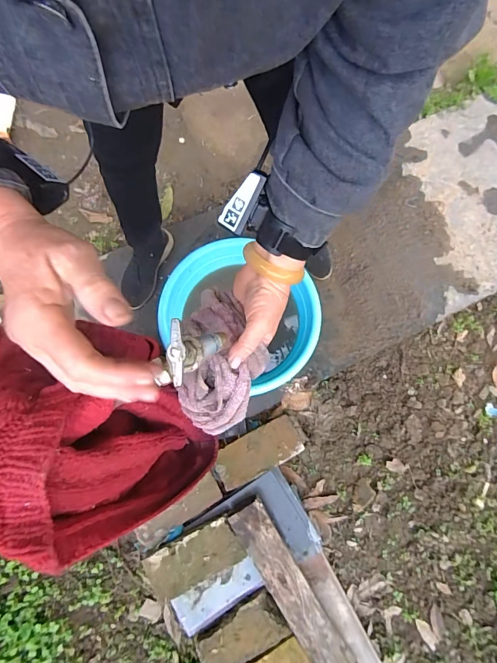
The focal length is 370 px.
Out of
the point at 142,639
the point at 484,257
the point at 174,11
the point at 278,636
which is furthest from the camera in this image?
the point at 484,257

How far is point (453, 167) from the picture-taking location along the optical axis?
51.19 inches

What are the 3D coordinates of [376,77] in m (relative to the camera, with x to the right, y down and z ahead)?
(0.094, -0.187, 0.267)

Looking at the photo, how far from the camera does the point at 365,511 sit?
109.5 centimetres

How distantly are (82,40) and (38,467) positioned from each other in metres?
0.284

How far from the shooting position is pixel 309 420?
1.125 m

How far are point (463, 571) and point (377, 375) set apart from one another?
0.618 meters

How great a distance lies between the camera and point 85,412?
32.9 centimetres

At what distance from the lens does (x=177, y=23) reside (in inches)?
7.61

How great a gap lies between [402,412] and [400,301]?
13.83 inches

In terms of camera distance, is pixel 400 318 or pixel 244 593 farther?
pixel 400 318

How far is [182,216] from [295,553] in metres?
1.092

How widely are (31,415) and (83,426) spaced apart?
46 millimetres

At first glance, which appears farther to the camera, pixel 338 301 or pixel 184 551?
pixel 338 301

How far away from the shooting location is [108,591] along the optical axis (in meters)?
1.090

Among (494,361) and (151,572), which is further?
(494,361)

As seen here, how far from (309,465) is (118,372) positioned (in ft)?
3.197

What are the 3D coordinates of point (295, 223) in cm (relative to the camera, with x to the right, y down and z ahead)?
(4.7, -10.8, 36.4)

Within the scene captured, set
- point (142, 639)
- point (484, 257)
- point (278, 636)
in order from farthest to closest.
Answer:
1. point (484, 257)
2. point (142, 639)
3. point (278, 636)

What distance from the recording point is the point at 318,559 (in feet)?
3.368

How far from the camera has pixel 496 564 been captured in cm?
108.3

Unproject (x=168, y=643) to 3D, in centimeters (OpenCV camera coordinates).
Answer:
(-23.1, 90.9, 109.0)

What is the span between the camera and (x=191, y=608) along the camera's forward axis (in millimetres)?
1011
